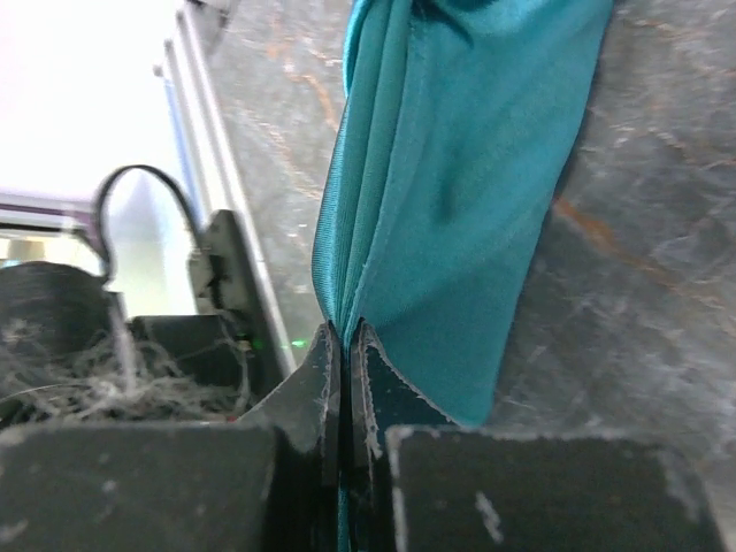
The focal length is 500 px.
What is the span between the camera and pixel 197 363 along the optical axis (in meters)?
0.258

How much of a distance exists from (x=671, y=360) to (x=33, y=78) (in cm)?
51.6

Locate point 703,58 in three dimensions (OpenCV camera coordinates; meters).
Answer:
(0.090, -0.058, 0.135)

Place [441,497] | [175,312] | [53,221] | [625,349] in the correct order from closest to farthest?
[441,497]
[625,349]
[175,312]
[53,221]

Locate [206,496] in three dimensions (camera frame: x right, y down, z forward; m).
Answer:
(-0.010, 0.014, 0.031)

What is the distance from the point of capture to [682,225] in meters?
0.137

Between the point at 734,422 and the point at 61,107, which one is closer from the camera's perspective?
the point at 734,422

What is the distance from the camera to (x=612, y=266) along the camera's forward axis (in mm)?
150

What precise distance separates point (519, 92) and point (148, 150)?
1.320 ft

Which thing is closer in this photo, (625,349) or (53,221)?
(625,349)

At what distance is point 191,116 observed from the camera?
1.303ft

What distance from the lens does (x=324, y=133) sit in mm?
262

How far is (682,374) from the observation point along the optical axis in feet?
0.444

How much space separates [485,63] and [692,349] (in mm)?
104

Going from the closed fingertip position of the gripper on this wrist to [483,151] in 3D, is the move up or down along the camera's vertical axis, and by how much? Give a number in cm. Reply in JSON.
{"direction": "up", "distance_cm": 5.7}

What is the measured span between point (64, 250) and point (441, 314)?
1.865ft

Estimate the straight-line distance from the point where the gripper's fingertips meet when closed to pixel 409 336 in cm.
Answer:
2.1

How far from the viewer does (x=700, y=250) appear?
0.134m

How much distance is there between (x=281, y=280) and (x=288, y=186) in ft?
0.177

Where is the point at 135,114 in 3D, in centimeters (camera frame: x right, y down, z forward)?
(-23.6, -16.4, 49.5)

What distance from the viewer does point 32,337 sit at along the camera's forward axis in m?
0.201

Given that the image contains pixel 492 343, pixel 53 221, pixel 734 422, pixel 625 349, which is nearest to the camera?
pixel 734 422

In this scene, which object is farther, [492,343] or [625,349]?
[492,343]

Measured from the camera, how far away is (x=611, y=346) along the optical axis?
15.0cm

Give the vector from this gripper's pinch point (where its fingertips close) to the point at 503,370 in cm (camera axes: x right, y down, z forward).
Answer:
(5.4, 1.6, 2.8)

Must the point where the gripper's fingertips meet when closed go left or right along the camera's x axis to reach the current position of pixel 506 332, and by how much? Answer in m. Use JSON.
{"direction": "right", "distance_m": 0.053}

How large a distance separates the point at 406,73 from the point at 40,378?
180mm
